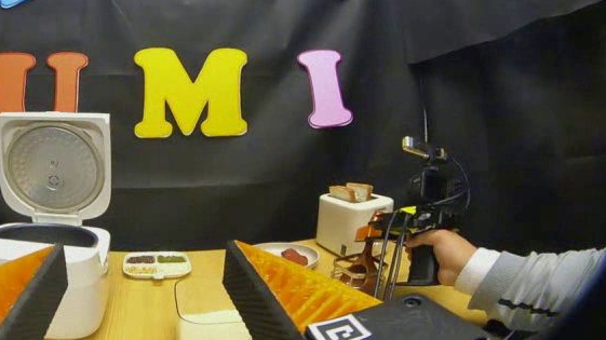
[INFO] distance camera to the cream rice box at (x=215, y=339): 42 cm.
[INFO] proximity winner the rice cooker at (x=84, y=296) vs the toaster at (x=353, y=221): The rice cooker.
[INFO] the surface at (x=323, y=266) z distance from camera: 81 cm.
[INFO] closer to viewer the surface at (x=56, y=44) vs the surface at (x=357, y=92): The surface at (x=56, y=44).
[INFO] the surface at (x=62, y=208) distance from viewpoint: 57 cm.
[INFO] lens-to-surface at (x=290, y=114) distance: 109 cm.
